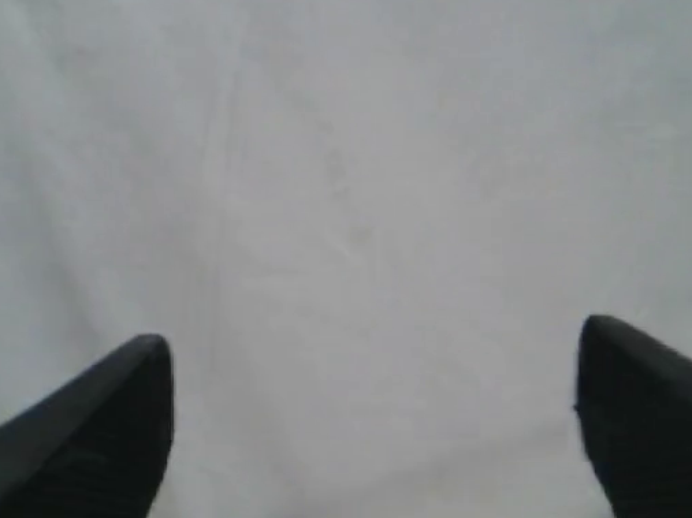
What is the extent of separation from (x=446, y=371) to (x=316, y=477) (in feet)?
0.614

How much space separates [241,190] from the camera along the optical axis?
0.707m

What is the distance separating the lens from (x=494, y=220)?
2.257 ft

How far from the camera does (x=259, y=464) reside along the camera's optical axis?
76.3 centimetres

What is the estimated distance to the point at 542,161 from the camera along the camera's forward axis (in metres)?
0.673

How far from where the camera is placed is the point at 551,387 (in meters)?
0.714

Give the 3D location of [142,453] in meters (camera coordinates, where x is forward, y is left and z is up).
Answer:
(0.108, 0.032, -0.030)

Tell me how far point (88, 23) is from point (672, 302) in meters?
0.660

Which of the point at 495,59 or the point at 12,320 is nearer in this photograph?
the point at 495,59

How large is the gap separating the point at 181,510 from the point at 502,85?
1.908 ft

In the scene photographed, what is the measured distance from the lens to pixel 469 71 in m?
0.663

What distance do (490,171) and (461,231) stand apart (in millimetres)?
68

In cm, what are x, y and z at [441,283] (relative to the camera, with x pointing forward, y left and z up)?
(70.5, -9.9, -2.5)

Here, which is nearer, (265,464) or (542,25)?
(542,25)

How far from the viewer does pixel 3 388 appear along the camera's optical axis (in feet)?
2.541

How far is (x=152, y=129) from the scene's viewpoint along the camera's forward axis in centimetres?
70.4
